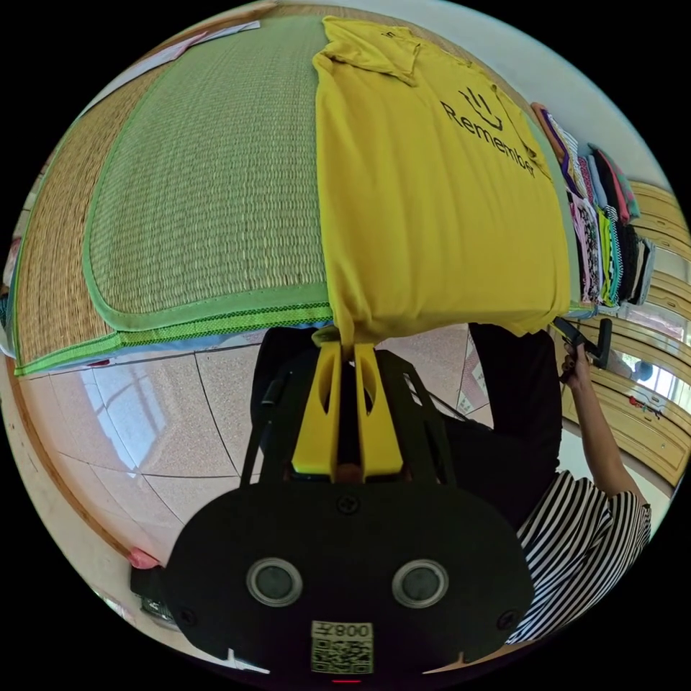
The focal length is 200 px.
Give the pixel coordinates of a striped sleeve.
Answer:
(582, 548)

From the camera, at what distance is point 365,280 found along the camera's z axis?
0.736ft

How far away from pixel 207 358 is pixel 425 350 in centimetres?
128.5

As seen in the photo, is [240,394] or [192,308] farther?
[240,394]

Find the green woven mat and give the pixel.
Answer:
(208, 195)

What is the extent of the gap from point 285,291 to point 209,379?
1030 millimetres

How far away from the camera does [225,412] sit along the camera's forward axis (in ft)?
3.338

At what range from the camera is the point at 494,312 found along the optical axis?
0.324 meters

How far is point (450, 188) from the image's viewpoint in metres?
0.231

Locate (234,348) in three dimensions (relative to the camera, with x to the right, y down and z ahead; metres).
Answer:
(-0.578, -0.013, 0.936)

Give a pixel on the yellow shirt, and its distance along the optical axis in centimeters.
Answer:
(432, 216), 23.4 centimeters

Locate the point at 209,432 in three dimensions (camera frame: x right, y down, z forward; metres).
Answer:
(-0.856, 0.508, 1.020)

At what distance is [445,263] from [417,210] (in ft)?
0.281

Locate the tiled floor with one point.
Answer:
(144,432)

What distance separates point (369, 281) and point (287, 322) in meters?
0.105

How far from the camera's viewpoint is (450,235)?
0.249 metres

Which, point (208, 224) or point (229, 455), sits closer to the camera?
point (208, 224)

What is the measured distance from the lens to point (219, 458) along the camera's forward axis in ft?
3.548

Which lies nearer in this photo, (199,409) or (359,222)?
(359,222)

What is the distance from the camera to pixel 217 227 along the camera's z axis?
167mm

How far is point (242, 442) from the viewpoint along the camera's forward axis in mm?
1095
